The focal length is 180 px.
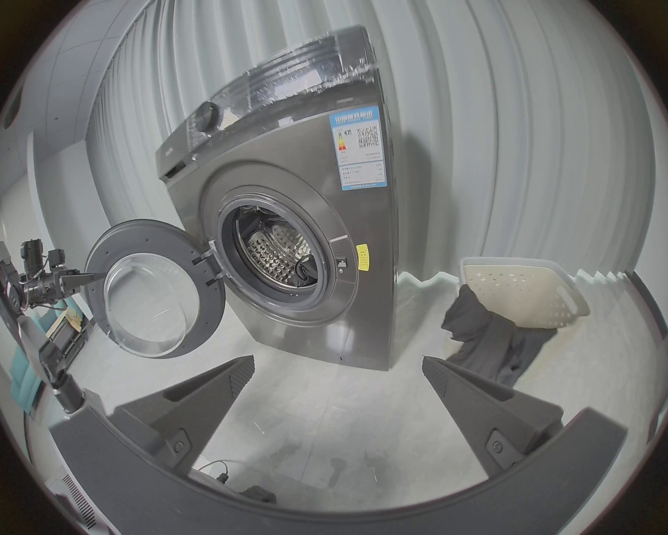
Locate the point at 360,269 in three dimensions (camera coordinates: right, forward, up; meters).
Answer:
(0.048, 0.345, -0.005)

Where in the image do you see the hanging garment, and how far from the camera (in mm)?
[487, 342], 279 mm

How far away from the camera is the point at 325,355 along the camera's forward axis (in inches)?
24.23

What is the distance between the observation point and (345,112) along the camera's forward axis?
0.197 metres

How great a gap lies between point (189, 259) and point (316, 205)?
40.0 cm

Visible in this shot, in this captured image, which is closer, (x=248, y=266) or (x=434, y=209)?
(x=248, y=266)

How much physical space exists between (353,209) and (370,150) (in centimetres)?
9.3

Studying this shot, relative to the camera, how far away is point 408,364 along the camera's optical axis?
59.2 centimetres

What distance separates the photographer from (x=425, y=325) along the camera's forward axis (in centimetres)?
71.9

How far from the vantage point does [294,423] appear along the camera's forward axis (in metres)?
0.481

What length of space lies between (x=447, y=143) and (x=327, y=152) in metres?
0.674

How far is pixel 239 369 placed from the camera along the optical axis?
8.3 cm

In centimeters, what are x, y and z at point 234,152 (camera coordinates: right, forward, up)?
(-18.5, 27.0, 20.9)

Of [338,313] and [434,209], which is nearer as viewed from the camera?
[338,313]

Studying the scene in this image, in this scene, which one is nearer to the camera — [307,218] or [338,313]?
[307,218]

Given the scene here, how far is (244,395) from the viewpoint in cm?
57.2

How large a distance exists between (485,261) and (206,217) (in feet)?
2.670

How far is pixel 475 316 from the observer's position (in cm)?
31.1
